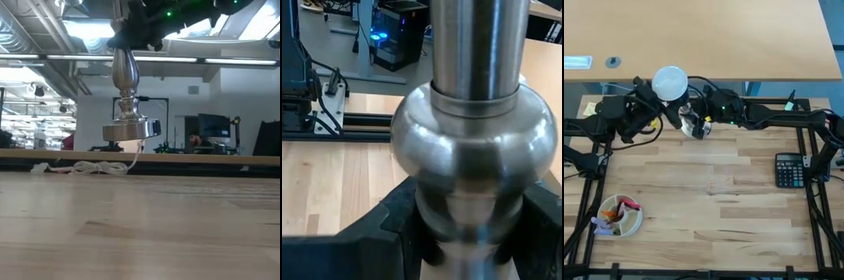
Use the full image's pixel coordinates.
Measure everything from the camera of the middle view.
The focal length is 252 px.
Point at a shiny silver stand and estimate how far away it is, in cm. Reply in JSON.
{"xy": [476, 140], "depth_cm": 5.8}
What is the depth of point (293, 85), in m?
0.390
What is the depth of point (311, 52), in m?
2.232
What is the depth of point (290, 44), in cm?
37.0
